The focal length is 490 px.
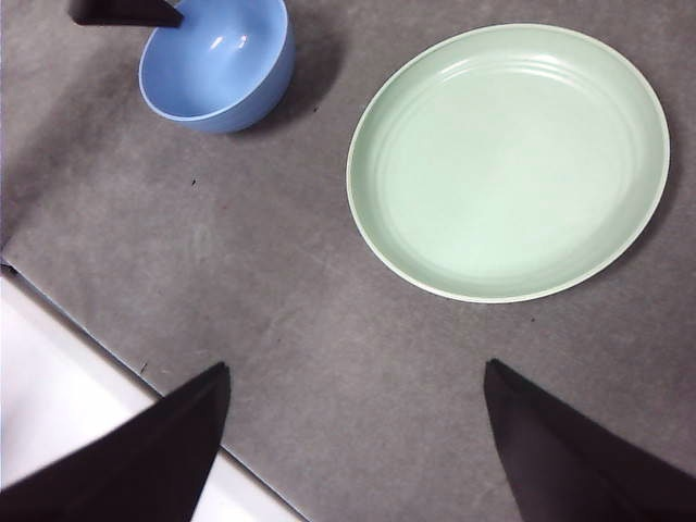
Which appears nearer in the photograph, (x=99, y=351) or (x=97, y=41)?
(x=99, y=351)

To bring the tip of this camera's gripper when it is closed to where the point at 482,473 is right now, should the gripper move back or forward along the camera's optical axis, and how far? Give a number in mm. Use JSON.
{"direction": "forward", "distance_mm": 164}

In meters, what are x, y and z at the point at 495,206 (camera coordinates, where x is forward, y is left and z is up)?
(0.333, -0.094, 0.036)

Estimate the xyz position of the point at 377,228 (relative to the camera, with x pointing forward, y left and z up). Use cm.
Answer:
(34.4, -1.5, 2.2)

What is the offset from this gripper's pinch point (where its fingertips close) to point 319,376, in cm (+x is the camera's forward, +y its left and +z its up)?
(21.3, 2.7, -5.1)

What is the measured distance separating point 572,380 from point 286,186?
0.25m

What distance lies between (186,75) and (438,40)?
8.65 inches

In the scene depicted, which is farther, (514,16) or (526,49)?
(514,16)

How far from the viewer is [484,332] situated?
12.28 inches

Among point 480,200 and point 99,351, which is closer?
point 480,200

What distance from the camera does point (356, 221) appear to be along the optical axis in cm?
33.9

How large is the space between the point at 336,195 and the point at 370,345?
0.12 metres

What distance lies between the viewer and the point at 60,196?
47.0 cm

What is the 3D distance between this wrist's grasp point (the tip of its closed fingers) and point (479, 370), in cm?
20.1

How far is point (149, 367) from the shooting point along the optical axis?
0.38m

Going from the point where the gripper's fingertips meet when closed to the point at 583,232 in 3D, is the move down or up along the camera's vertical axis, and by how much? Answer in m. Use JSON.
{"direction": "up", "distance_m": 0.047}

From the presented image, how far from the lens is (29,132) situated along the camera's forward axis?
51.4 centimetres

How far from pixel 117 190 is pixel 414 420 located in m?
0.33

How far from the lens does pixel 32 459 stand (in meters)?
0.39

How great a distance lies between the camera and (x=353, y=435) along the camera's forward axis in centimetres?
31.7

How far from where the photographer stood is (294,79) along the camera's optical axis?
42.7 centimetres

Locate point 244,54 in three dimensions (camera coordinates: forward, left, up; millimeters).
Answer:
(447, 102, 186)

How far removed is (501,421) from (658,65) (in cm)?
32.6

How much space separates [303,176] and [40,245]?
26.5 centimetres

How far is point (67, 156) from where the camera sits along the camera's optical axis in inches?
19.08

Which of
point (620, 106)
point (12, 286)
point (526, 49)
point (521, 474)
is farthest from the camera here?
point (12, 286)

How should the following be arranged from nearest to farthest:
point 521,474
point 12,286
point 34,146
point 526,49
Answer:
point 521,474 < point 526,49 < point 12,286 < point 34,146
